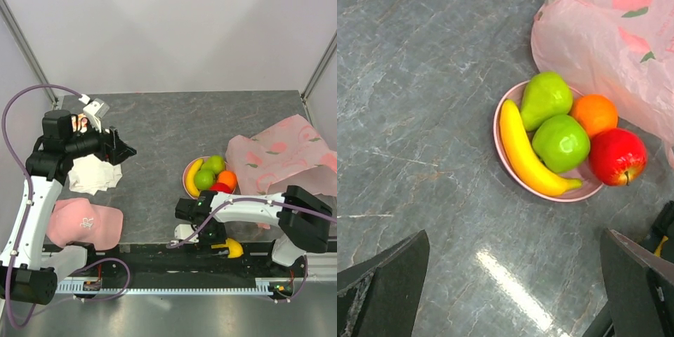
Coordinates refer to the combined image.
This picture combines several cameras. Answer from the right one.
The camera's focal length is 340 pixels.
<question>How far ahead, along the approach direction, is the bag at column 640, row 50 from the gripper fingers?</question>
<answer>approx. 37.0 cm</answer>
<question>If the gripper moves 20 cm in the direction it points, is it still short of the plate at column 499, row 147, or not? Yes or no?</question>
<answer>yes</answer>
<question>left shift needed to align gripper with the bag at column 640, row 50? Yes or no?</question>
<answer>no</answer>
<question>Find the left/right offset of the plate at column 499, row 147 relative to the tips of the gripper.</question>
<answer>left: 2.2 cm</answer>
